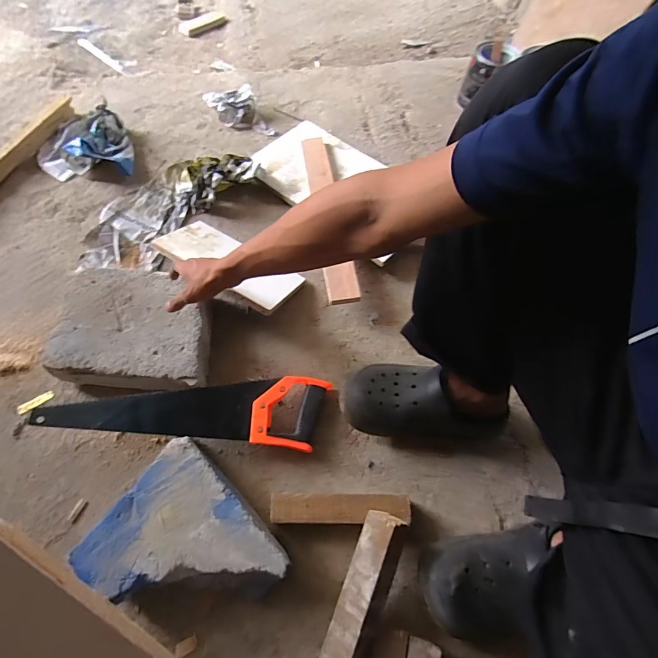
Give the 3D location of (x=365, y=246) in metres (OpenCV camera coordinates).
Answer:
(0.033, -0.080, 0.369)

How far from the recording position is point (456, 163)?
291 millimetres

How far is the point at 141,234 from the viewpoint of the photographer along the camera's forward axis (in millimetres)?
766

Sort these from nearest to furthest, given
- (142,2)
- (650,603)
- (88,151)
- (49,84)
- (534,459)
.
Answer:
(650,603), (534,459), (88,151), (49,84), (142,2)

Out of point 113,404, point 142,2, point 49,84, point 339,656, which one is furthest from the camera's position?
point 142,2

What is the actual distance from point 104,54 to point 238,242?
888 millimetres

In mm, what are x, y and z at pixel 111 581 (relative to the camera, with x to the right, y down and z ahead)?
(-268, 311, 437)

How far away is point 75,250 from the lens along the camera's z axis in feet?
2.422

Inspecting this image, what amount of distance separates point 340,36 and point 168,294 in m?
1.167

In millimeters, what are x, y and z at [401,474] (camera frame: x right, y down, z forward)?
(112, 231, 607)

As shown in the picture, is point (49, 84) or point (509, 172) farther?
point (49, 84)

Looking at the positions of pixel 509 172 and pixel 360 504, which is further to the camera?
pixel 360 504

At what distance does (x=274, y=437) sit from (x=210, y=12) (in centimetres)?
144.6

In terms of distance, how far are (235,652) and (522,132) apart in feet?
2.102

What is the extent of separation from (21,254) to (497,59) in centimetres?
119.8

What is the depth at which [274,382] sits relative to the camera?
2.036ft

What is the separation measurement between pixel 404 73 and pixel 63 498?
4.323 feet

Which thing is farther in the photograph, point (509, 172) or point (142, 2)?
point (142, 2)

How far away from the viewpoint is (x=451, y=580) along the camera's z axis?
468 mm

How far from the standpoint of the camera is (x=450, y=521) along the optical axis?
583 mm

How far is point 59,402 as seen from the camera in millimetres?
597

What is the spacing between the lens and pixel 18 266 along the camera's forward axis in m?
0.706

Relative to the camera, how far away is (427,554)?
1.699 ft
